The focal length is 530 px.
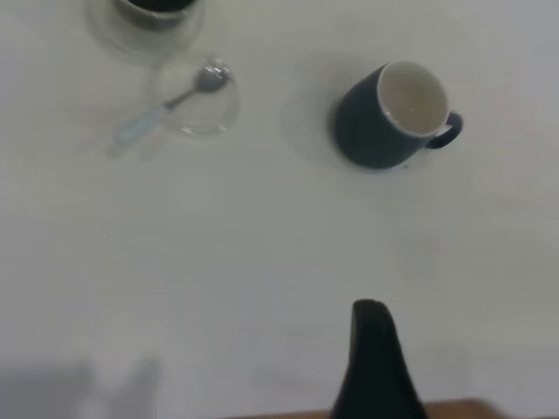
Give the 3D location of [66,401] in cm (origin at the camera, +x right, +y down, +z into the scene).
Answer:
(-16.7, 14.3, 41.3)

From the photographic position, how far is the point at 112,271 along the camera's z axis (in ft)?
1.474

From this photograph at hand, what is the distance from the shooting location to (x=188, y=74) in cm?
52.1

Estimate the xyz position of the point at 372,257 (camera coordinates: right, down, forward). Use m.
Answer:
(0.089, 0.044, 0.550)

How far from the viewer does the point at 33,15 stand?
0.479 metres

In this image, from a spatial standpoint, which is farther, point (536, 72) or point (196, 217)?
point (536, 72)

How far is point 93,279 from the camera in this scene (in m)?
0.442

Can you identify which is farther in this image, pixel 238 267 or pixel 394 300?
pixel 394 300

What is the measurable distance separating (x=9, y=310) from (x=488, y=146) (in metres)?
0.539

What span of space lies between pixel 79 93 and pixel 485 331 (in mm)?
472

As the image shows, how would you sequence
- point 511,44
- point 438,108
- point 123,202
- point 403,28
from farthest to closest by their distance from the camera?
1. point 511,44
2. point 403,28
3. point 438,108
4. point 123,202

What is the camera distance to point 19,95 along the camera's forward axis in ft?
1.498

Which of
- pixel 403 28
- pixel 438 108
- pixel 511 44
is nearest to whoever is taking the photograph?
pixel 438 108

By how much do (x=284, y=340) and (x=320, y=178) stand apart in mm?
168

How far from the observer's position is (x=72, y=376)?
1.375 ft

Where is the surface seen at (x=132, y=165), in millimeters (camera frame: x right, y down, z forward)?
(-136, -45, 478)

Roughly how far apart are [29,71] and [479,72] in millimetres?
515

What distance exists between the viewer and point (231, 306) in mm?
481

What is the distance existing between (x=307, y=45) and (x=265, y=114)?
0.341 feet

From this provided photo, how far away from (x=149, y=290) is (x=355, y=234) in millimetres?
214

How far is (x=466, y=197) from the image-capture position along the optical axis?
0.618 meters

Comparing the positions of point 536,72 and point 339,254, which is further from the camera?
point 536,72

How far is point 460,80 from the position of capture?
2.176 feet
